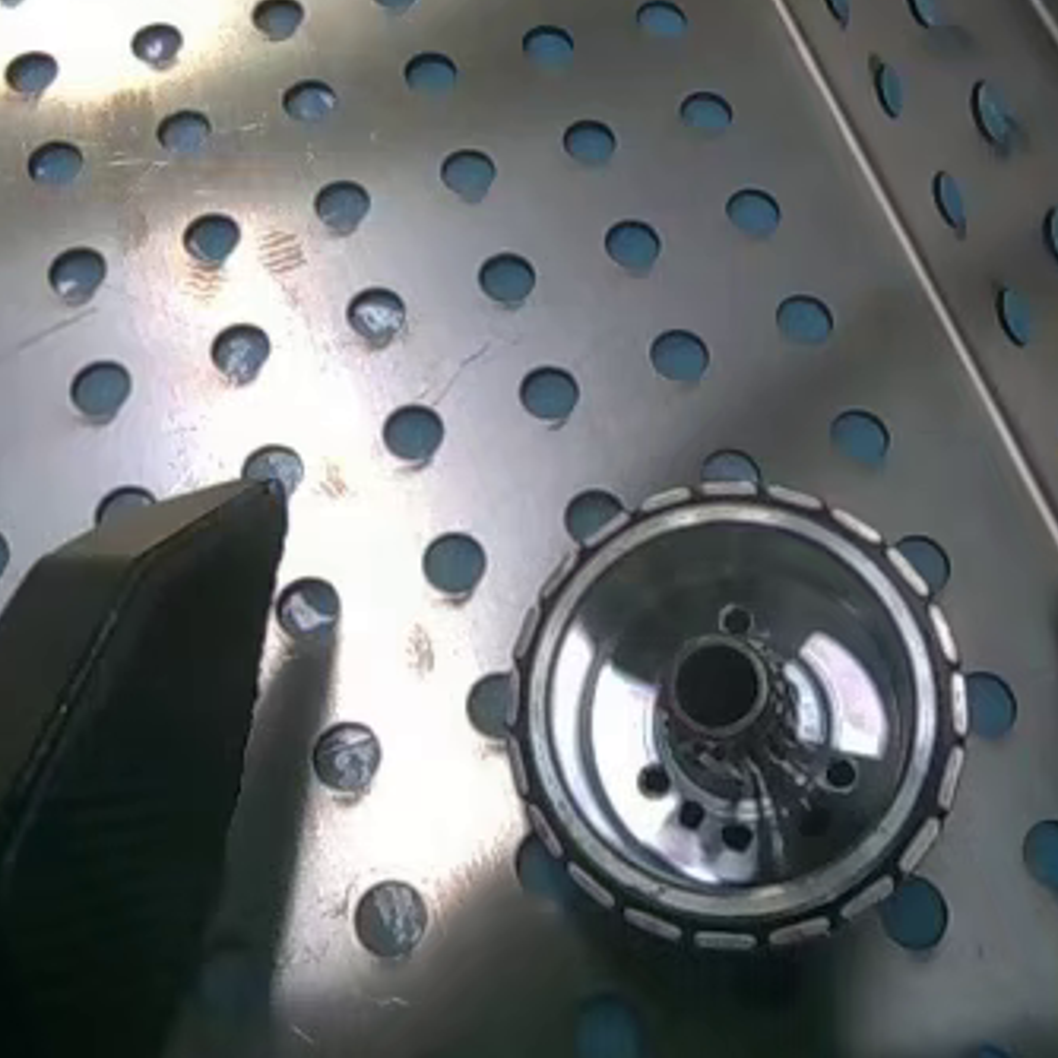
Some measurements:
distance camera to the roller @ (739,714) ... 9.4cm
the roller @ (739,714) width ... 3.5cm
